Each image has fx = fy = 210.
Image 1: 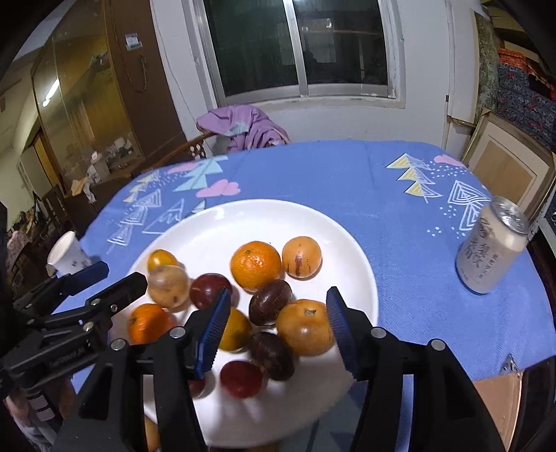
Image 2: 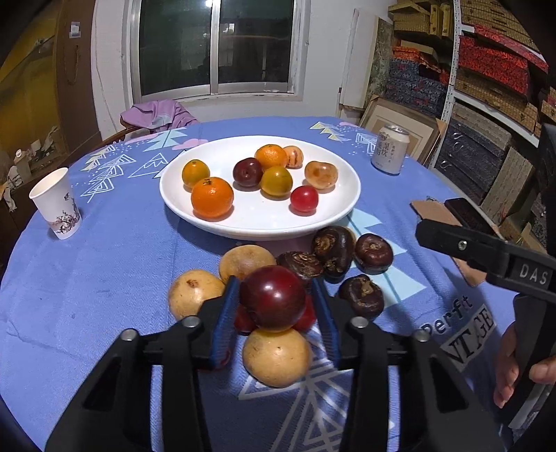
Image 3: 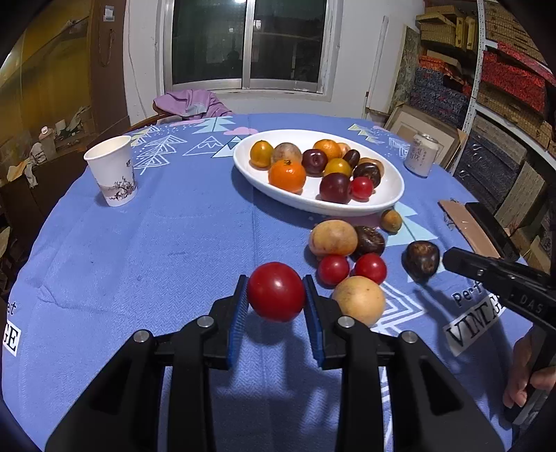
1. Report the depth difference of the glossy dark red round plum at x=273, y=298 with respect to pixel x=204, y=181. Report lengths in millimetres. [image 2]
-97 millimetres
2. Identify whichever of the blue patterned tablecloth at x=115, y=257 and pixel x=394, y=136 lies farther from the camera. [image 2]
pixel x=394, y=136
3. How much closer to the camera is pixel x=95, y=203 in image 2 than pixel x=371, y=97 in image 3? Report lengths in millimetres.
998 millimetres
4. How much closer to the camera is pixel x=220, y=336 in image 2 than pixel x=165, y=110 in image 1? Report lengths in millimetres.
932 millimetres
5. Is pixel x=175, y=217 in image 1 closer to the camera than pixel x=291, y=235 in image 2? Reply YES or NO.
NO
